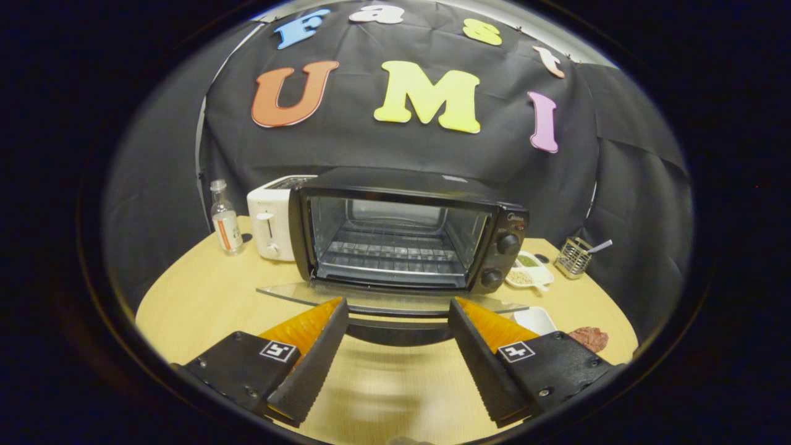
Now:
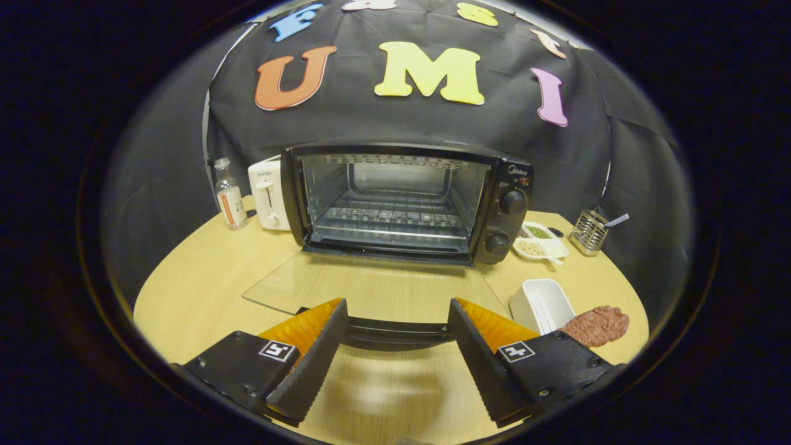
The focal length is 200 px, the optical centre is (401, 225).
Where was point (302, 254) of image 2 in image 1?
[306, 287]
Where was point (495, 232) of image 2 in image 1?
[490, 270]
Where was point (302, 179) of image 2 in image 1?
[310, 218]
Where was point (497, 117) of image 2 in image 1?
[491, 146]
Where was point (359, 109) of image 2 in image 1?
[357, 134]
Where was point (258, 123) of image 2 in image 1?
[253, 141]
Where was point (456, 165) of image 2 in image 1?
[461, 213]
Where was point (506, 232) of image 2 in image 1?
[500, 269]
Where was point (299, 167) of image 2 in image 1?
[308, 207]
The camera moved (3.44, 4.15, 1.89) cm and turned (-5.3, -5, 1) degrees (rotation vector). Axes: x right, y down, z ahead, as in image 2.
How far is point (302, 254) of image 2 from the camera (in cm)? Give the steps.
In image 1: (306, 287)
Lens distortion: too large to triangulate
Estimated depth ≈ 31.8 cm
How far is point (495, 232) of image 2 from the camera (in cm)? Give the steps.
In image 1: (490, 270)
Lens distortion: too large to triangulate
Estimated depth ≈ 26.4 cm
